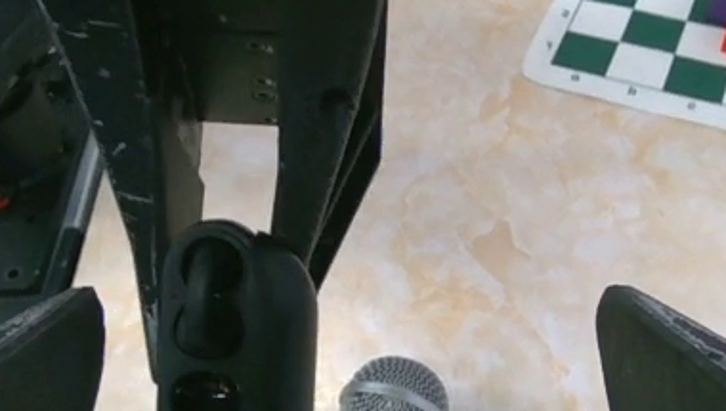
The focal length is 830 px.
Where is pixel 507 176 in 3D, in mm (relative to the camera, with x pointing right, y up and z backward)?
(87, 17, -498)

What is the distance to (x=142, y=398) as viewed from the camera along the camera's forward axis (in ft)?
1.40

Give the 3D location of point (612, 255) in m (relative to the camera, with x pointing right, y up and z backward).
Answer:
(0.138, -0.027, -0.457)

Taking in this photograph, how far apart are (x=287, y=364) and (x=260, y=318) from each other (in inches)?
0.45

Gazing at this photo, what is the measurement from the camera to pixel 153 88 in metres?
0.19

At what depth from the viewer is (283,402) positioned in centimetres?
17.8

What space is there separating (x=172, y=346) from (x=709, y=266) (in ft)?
1.13

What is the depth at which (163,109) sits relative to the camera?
19.4 centimetres

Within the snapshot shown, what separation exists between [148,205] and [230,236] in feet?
0.07

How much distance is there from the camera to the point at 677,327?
118mm

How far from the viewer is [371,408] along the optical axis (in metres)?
0.36

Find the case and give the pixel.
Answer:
(234, 369)

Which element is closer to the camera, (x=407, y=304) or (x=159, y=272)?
(x=159, y=272)

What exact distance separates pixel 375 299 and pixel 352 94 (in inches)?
11.13

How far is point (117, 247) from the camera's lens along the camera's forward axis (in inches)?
19.35

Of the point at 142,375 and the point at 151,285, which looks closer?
the point at 151,285

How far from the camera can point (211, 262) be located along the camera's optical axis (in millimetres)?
190
